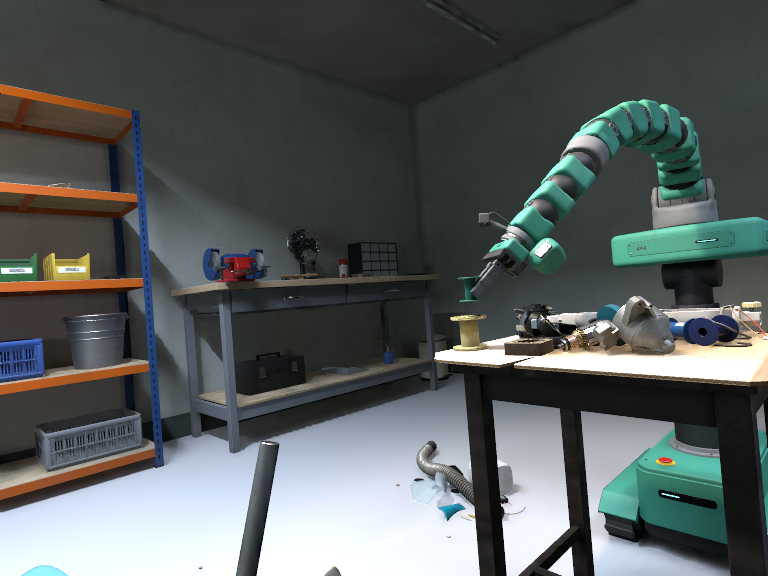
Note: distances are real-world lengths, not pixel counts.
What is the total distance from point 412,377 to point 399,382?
230 millimetres

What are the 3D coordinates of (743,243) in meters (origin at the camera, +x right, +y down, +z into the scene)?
(0.937, -0.116, 1.210)

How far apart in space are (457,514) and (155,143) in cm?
266.2

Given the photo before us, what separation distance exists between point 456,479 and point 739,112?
2719mm

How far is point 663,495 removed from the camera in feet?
4.10

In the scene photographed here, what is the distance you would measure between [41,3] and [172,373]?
7.039 feet

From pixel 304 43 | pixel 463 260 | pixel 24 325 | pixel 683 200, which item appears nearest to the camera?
pixel 683 200

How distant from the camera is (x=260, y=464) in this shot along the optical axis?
24.06 inches

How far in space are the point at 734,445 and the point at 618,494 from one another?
905 mm

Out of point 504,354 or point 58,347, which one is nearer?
point 504,354

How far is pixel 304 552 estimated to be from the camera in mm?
1424

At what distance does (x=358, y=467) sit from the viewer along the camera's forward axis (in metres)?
2.10

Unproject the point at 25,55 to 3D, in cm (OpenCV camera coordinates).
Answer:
(-187.3, -121.4, 242.5)

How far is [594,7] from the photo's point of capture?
10.311ft

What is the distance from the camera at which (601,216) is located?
10.877 ft

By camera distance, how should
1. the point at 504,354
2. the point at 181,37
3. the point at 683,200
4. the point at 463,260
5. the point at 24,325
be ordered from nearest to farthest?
the point at 504,354 → the point at 683,200 → the point at 24,325 → the point at 181,37 → the point at 463,260

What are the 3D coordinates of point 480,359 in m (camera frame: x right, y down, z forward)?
(0.171, 0.127, 0.822)

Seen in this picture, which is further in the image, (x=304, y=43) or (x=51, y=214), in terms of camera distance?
(x=304, y=43)

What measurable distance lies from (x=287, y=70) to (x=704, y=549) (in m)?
3.68

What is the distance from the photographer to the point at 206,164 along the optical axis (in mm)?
3066

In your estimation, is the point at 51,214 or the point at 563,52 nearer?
the point at 51,214

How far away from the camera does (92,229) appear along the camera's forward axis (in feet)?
8.48

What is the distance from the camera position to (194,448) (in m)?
2.59
